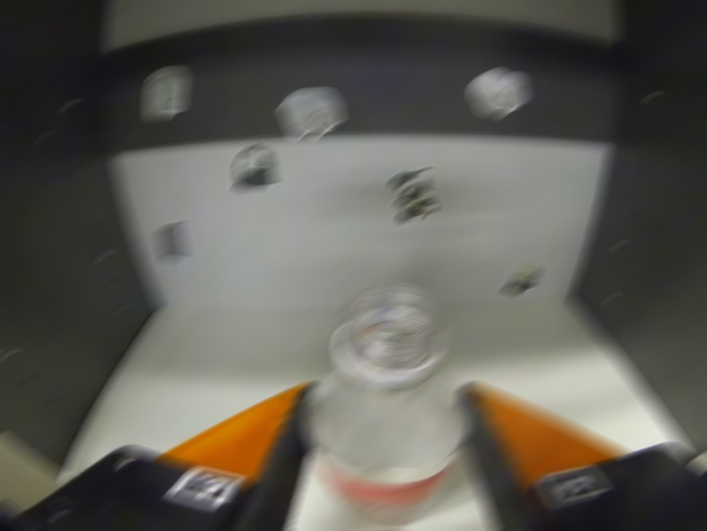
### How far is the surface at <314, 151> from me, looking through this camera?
The distance between the camera and the surface at <314, 151> comes out to 0.290m.

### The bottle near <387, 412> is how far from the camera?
The distance between the camera and the bottle near <387, 412> comes out to 0.106m.

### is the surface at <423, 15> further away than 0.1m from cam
yes

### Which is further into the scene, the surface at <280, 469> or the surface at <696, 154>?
Of the pair the surface at <280, 469> and the surface at <696, 154>, the one farther out is the surface at <696, 154>.

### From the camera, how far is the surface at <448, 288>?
The z-distance from the camera to the surface at <448, 288> is 0.364m.

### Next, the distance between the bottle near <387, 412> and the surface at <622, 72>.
The distance of the bottle near <387, 412> from the surface at <622, 72> is about 0.364m.

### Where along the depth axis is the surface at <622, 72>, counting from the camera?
From the lens, the surface at <622, 72> is about 0.224m away.

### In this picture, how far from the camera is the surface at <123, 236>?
The camera is separated from the surface at <123, 236> by 0.322m.

